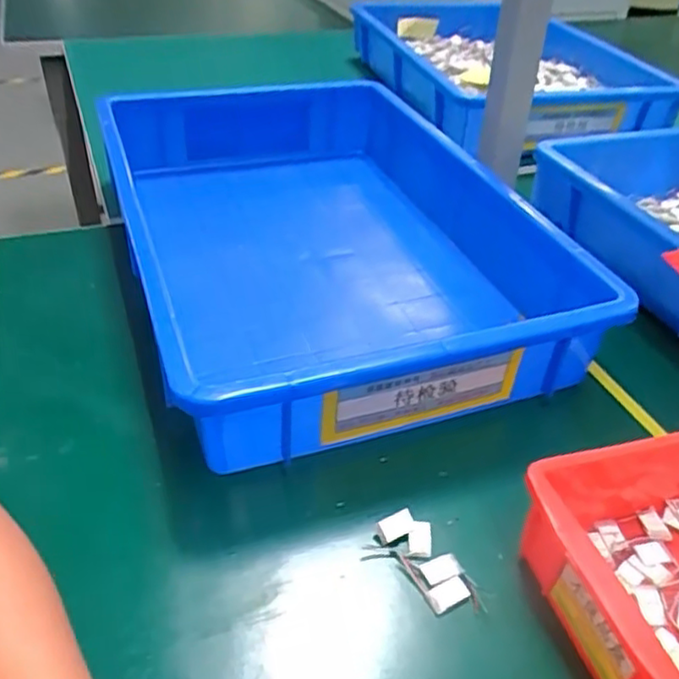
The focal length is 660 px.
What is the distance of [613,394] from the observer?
44.5 cm

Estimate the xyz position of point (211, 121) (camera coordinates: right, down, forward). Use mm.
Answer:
(-113, -193, 592)

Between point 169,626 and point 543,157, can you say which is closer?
point 169,626

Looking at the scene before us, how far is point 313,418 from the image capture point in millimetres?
363

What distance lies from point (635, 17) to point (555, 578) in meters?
1.108

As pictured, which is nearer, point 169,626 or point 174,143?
point 169,626

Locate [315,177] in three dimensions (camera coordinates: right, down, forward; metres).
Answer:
(-0.023, -0.156, 0.637)

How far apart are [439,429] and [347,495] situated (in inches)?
3.08

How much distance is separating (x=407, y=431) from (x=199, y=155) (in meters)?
0.346

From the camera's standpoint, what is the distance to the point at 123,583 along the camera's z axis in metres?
0.326

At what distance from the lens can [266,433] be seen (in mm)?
355

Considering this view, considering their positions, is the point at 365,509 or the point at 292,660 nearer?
the point at 292,660

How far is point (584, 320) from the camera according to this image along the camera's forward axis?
38.3 centimetres

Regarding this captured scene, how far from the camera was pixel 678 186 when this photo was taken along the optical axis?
2.077 feet

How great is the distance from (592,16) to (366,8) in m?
0.461

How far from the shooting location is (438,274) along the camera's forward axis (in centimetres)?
55.5

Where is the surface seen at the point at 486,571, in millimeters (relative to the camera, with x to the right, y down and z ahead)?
(76, 120, 342)

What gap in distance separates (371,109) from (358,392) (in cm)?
37.2

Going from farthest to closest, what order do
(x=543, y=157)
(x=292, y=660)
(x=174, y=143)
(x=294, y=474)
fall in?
(x=174, y=143) → (x=543, y=157) → (x=294, y=474) → (x=292, y=660)

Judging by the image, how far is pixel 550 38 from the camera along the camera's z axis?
790 millimetres

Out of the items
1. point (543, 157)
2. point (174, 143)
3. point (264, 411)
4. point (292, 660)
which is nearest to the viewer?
point (292, 660)

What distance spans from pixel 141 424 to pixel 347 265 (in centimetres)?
22.1

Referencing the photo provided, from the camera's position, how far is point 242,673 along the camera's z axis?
0.292 meters
